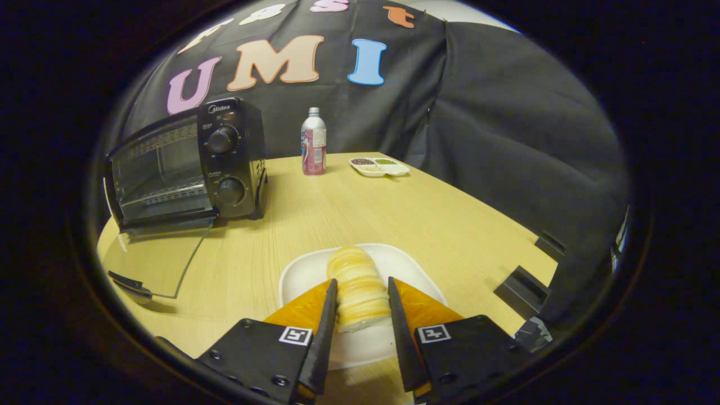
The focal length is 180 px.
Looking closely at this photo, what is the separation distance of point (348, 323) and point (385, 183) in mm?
402

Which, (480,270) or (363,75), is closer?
(480,270)

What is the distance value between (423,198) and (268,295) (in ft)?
1.186

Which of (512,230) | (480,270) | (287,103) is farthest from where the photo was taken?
(287,103)

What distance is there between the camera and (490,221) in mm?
324

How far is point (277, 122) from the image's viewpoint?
0.568m

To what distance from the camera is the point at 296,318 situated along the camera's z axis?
8.1 cm

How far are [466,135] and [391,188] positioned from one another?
565mm

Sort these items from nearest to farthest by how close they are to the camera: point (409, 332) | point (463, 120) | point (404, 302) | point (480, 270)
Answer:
point (409, 332) → point (404, 302) → point (480, 270) → point (463, 120)

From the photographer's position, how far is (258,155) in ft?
0.916

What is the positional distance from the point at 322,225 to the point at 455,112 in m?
0.843

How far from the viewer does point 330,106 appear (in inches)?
24.09

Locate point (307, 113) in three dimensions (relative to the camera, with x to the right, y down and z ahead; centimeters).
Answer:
(-22.1, -42.4, 59.6)

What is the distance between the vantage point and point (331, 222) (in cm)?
28.7

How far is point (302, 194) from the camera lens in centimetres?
36.8

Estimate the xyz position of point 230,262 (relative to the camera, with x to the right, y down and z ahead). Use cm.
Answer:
(-17.0, 7.6, 17.7)

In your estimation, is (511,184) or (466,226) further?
(511,184)

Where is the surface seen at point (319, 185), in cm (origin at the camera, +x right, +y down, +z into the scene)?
(-10.6, -6.4, 41.8)

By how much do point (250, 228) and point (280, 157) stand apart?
21.16 inches

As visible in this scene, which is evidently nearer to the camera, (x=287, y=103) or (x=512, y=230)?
(x=512, y=230)

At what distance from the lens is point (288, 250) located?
218mm

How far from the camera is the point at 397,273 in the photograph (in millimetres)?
186

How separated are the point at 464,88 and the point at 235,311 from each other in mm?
1075
